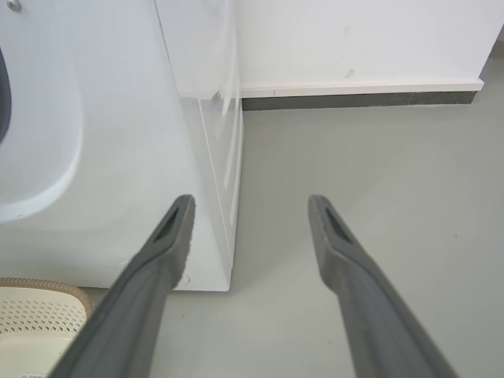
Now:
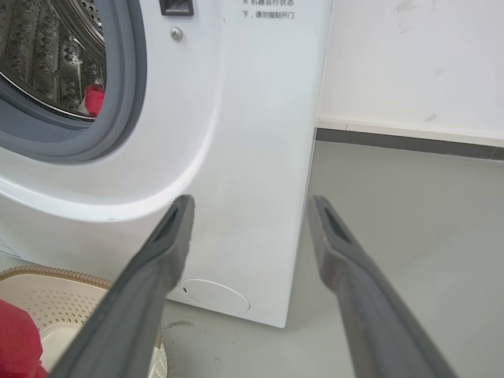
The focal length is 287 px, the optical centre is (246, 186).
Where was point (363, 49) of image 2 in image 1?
[275, 11]
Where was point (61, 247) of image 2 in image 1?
out of view
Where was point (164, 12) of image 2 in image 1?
out of view
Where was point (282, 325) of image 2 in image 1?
[226, 288]
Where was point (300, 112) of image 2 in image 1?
[155, 69]
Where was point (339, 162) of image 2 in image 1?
[271, 128]
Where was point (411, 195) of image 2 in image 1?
[339, 149]
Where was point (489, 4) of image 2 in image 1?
out of view
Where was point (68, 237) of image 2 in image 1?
out of view
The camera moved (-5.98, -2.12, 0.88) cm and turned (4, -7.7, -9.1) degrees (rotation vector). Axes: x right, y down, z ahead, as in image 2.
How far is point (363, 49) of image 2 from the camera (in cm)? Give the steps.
Same point in image 1: (275, 11)
Lens distortion: small
Corrected for the turn = (275, 11) rotated by (-4, 7.7, 9.1) degrees = (338, 42)
Disparity in x = 338 - 363 = -25 px
Pixels from centre = 338 - 246 = 92 px
Depth = (focal length · move right - pixels from centre · move ahead) / disparity = (287 · (-5.98) - 92 · 0.88) / (-25) = (-1716.26 - 80.96) / (-25) = -1797.22 / (-25) = 71.9 cm
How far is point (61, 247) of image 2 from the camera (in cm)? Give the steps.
Same point in image 1: out of view, so can't triangulate
Depth ≈ 46.9 cm
